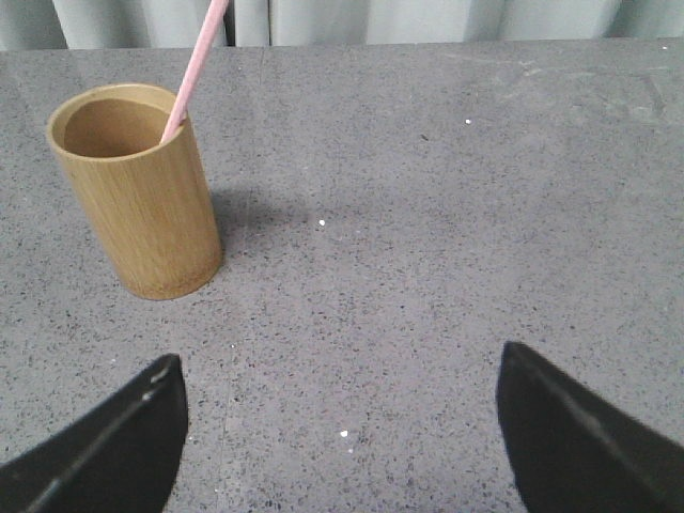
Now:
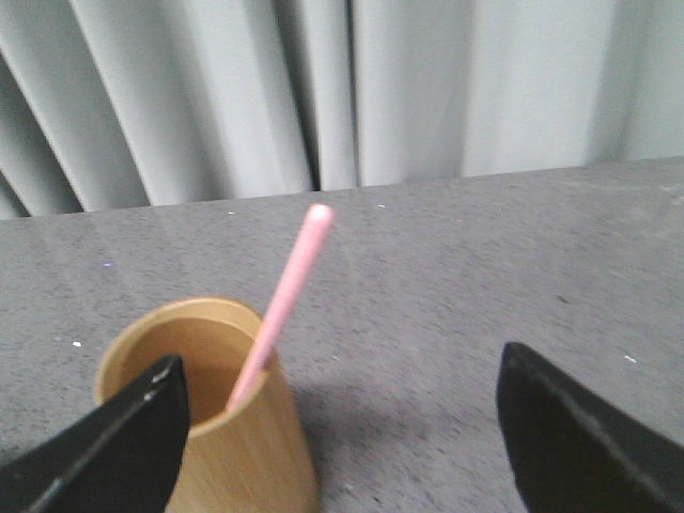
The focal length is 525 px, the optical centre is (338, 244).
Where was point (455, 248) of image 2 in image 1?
[348, 98]
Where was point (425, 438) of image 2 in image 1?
[306, 222]
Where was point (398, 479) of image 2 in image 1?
[283, 246]
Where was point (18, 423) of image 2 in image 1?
out of view
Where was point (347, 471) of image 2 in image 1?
[245, 242]
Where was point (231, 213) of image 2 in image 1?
[148, 59]
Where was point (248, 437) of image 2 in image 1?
[167, 171]
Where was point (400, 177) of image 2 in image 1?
[308, 41]
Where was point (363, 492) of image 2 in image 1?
[256, 253]
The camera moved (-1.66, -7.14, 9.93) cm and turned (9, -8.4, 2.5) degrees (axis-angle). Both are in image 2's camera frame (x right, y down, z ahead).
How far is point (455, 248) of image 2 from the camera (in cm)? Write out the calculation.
Same point in image 1: (348, 98)
Lens distortion: small
Corrected for the turn = (348, 98) rotated by (-9, 8.4, -2.5) degrees = (420, 181)
Shift in y = 181 − 248 = -67 px
Pixels from centre = 181 − 244 = -63 px
Depth = (focal length × move down − pixels from centre × move ahead) / shift = (525 × (-7.14) − (-63) × 9.93) / (-67) = (-3748.5 − (-625.59)) / (-67) = -3122.91 / (-67) = 46.6 cm
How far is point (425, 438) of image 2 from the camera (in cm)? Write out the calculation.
Same point in image 1: (306, 222)
Lens distortion: small
Corrected for the turn = (306, 222) rotated by (-9, 8.4, -2.5) degrees = (384, 305)
Shift in y = 305 − 438 = -133 px
Pixels from centre = 305 − 244 = 61 px
Depth = (focal length × move down − pixels from centre × move ahead) / shift = (525 × (-7.14) − 61 × 9.93) / (-133) = (-3748.5 − 605.73) / (-133) = -4354.23 / (-133) = 32.7 cm
